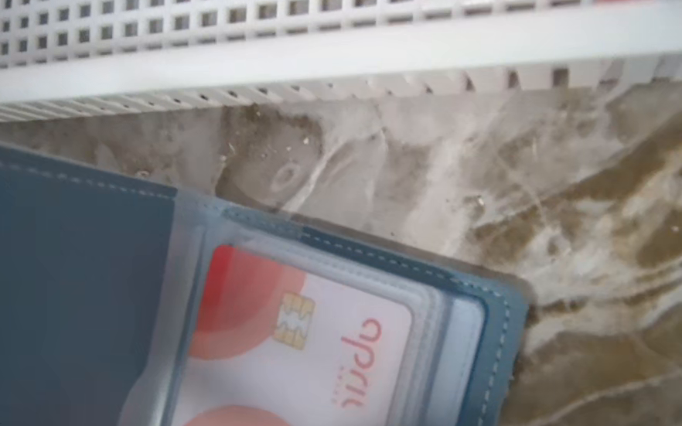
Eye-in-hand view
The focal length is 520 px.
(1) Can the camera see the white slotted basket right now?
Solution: yes
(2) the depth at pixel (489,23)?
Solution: ~8.1 centimeters
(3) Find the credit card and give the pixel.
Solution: (308,373)
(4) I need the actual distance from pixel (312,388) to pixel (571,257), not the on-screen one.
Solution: ~6.5 centimeters
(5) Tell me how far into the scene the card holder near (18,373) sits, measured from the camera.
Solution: ~9.6 centimeters
